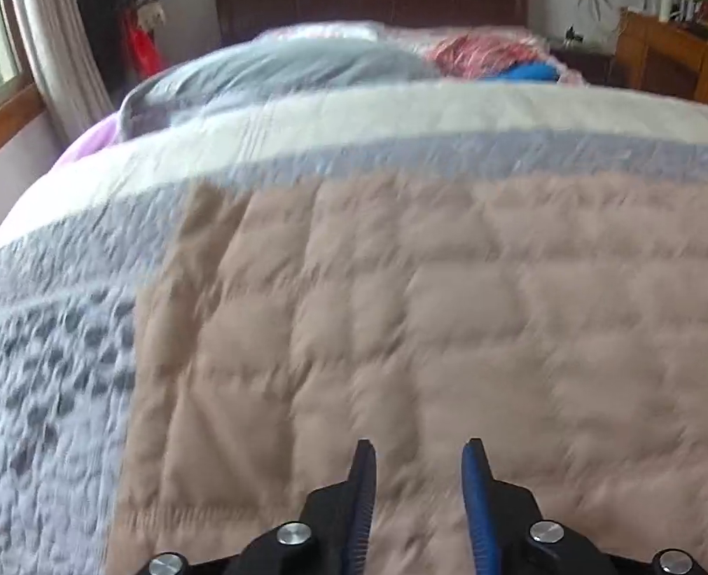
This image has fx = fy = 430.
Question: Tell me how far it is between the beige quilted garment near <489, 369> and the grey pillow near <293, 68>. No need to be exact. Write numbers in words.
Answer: thirty-two inches

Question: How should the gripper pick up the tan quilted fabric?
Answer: Pinch a loose edge or fold gently and lift slowly so the fabric doesn't snag.

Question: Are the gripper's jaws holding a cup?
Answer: No, they are empty.

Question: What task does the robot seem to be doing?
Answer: Handling or folding quilted fabric on a bed

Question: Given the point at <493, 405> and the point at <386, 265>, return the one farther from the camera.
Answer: the point at <386, 265>

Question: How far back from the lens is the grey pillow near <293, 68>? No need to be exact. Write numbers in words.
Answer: thirty-two inches

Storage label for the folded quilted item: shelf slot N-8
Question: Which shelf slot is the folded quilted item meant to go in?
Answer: It should go in shelf slot N-8.

